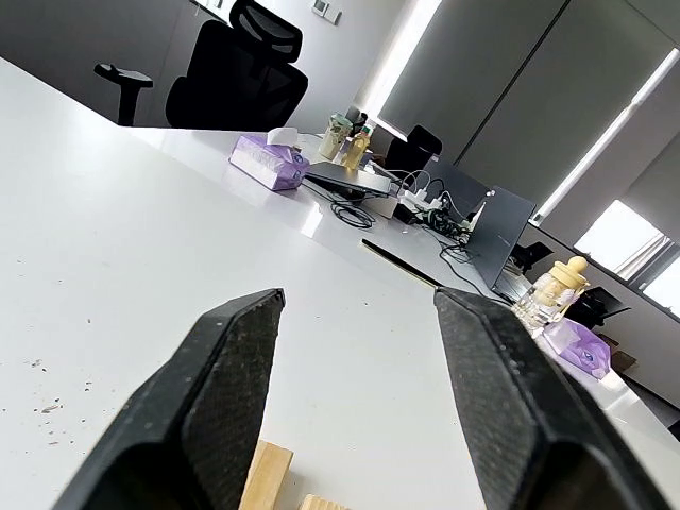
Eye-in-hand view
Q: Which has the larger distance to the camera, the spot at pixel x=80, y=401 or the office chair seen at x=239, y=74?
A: I think the office chair seen at x=239, y=74.
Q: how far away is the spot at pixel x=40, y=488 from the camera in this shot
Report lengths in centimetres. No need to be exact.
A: Maybe 13 cm.
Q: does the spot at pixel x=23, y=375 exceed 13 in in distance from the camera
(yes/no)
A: no
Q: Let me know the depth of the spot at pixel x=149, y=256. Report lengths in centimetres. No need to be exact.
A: Roughly 27 cm from the viewpoint.
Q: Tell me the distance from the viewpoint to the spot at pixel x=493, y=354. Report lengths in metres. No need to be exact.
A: It's about 0.06 m away.
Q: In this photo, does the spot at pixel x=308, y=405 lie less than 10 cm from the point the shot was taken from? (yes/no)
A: no
